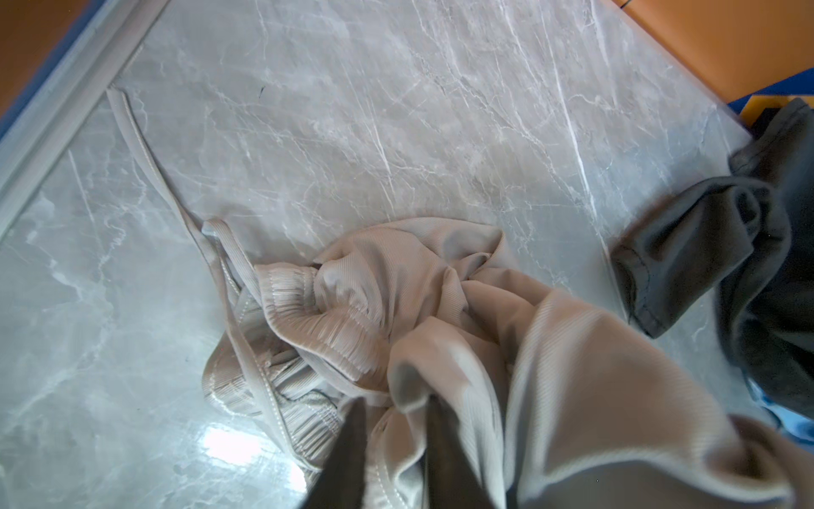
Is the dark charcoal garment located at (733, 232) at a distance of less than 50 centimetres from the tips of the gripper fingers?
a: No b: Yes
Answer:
b: Yes
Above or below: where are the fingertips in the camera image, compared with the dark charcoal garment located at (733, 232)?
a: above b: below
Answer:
b: below
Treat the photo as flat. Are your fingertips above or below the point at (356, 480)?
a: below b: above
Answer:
b: above
